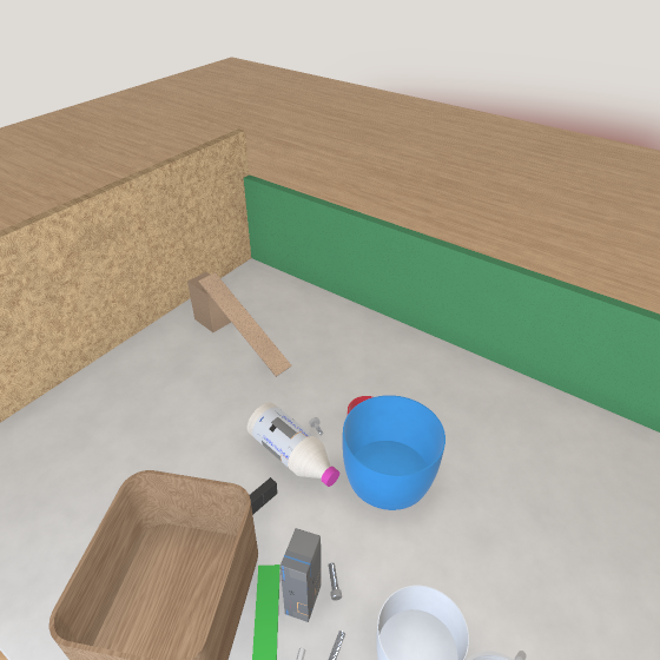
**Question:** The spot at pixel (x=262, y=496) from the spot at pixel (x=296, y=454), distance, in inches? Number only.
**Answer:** 3

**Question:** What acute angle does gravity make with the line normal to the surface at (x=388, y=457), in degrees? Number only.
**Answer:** 0

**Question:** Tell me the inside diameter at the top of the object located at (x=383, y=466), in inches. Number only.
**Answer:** 6

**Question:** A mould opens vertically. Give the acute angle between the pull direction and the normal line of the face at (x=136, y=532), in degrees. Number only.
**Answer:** 90

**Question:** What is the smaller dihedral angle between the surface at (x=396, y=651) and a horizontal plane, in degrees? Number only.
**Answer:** 0

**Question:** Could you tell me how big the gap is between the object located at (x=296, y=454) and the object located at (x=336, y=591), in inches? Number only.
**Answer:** 5

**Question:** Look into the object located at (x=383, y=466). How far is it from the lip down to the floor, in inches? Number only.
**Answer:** 4

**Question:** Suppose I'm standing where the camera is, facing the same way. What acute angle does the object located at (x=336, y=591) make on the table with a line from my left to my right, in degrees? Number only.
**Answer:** 81

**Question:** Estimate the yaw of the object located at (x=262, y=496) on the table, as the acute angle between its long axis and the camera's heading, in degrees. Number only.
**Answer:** 43

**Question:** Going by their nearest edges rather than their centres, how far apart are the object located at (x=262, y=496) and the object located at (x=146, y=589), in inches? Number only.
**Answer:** 1

